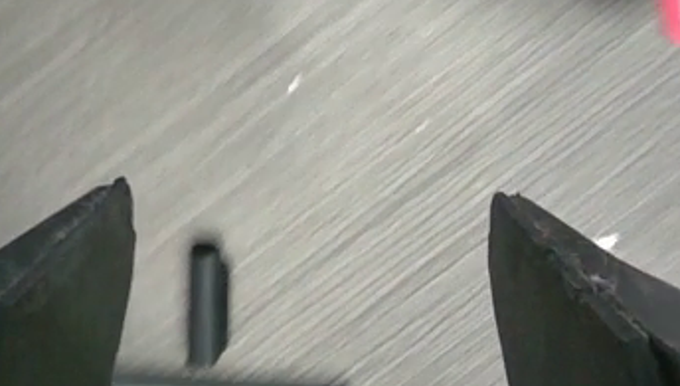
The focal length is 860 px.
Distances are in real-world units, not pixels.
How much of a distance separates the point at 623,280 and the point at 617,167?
0.213 m

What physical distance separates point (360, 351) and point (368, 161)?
0.072 meters

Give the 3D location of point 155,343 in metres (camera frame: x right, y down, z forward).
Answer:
(-0.064, 0.051, 0.299)

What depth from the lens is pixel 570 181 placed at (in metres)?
0.303

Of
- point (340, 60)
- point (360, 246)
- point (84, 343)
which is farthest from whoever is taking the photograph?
point (360, 246)

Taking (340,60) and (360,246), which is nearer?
(340,60)

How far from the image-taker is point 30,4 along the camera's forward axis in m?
0.252

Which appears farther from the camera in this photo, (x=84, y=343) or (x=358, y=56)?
(x=358, y=56)

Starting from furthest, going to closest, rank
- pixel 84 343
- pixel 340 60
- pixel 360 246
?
pixel 360 246, pixel 340 60, pixel 84 343

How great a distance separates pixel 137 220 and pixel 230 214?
3.0 cm

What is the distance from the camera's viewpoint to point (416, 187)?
0.294 meters

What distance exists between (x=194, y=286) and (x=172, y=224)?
21mm

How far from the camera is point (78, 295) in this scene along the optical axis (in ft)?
0.383

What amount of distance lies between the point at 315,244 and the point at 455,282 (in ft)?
0.175

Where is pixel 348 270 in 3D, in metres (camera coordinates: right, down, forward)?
(0.003, 0.026, 0.301)

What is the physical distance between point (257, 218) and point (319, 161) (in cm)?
2.8

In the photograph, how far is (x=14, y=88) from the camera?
260 mm

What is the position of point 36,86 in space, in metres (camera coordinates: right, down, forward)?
(-0.094, -0.033, 0.261)

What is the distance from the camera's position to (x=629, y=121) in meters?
0.299

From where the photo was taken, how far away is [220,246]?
11.43 inches

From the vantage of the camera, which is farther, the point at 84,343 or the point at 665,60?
the point at 665,60

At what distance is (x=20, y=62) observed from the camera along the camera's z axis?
0.845 ft

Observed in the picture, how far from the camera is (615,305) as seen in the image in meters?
0.094
